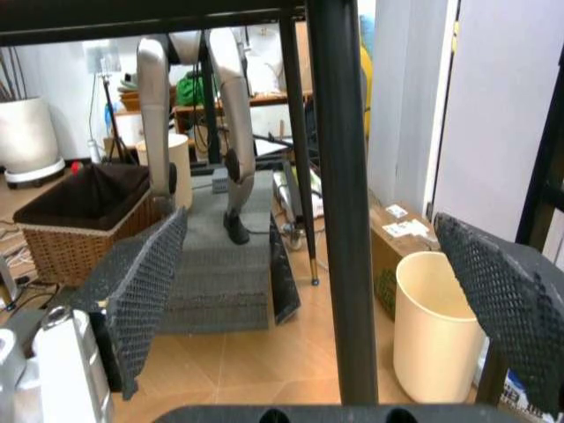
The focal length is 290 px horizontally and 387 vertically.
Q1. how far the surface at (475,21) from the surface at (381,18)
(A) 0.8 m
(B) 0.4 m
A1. A

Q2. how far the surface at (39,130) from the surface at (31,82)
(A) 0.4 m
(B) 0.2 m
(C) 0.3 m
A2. A

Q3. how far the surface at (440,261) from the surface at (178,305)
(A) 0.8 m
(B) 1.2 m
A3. A

